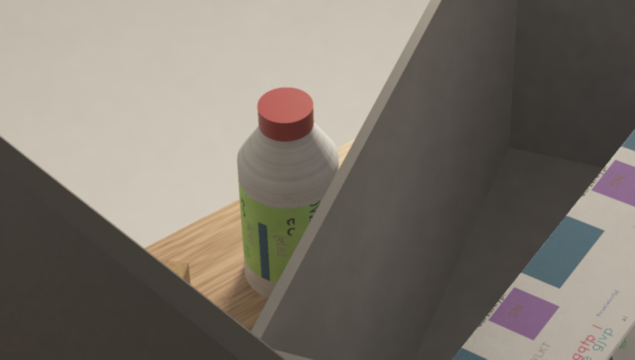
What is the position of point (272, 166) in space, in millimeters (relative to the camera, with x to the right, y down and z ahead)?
(-24, -7, 1014)

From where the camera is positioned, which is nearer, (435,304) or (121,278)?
(121,278)

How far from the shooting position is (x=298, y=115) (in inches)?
39.54

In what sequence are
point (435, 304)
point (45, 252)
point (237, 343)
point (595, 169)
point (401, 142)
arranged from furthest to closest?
point (595, 169) → point (435, 304) → point (401, 142) → point (45, 252) → point (237, 343)

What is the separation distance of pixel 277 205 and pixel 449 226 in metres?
0.10

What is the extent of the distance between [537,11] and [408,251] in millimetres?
199

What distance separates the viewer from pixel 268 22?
2281 mm

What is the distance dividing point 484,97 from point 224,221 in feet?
0.58

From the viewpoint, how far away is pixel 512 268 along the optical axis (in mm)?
1084

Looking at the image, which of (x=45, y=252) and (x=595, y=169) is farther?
(x=595, y=169)

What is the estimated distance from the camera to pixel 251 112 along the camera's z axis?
7.071 feet

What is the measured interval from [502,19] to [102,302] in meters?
0.59

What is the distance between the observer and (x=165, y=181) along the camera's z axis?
2072 millimetres

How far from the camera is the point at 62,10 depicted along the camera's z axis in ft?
7.58

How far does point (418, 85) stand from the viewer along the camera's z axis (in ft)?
2.98

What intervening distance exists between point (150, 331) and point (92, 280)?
0.93 inches

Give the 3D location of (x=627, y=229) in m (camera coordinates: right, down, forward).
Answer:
(0.140, 0.022, 0.854)

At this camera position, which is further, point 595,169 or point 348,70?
point 348,70

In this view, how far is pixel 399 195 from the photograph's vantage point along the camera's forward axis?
3.015ft

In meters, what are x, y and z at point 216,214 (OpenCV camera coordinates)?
(-0.060, 0.020, 1.129)

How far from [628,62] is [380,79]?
3.647 feet

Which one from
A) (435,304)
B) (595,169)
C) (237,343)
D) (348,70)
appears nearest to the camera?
(237,343)

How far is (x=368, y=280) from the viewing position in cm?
89.8
